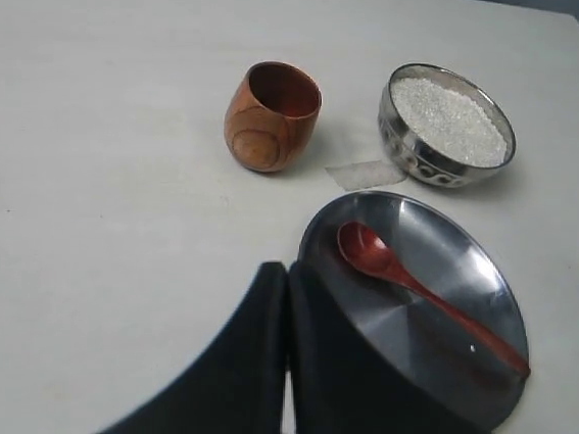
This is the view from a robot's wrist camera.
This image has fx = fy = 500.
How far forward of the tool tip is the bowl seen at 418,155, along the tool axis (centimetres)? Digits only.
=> 33.1
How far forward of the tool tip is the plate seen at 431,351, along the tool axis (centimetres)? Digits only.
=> 21.4
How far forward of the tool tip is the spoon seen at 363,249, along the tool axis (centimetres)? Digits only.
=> 26.5
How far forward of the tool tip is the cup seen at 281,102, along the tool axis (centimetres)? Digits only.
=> 34.0
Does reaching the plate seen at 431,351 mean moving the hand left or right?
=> right
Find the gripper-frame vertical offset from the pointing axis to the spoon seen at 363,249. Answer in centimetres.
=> down by 13.9
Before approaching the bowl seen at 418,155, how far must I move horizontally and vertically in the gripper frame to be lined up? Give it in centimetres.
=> right by 12.3 and down by 7.9
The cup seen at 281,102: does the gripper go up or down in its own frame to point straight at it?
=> down
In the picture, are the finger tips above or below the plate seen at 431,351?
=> above
